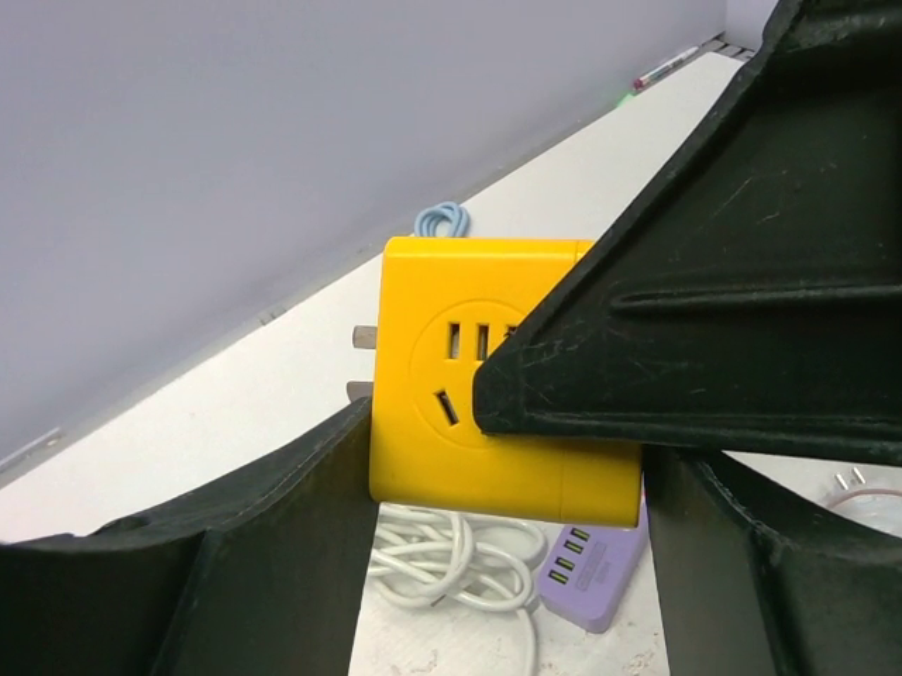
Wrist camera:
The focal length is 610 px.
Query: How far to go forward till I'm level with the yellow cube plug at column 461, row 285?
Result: 1.0 cm
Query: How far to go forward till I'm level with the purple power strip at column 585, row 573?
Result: 5.2 cm
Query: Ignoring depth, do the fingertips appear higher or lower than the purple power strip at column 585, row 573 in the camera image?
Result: Higher
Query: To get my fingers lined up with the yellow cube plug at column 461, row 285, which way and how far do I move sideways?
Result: 1.0 cm left
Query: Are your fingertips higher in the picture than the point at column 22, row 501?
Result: Yes
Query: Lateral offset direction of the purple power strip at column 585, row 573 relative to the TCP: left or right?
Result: Right
